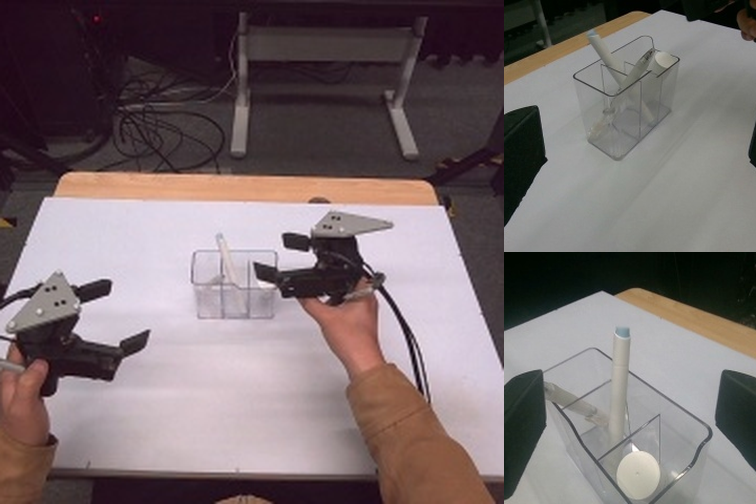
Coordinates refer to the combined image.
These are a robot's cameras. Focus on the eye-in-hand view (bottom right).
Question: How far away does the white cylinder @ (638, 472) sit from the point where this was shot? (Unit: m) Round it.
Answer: The white cylinder @ (638, 472) sits about 0.14 m away.

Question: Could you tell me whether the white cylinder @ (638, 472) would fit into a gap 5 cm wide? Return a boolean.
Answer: True

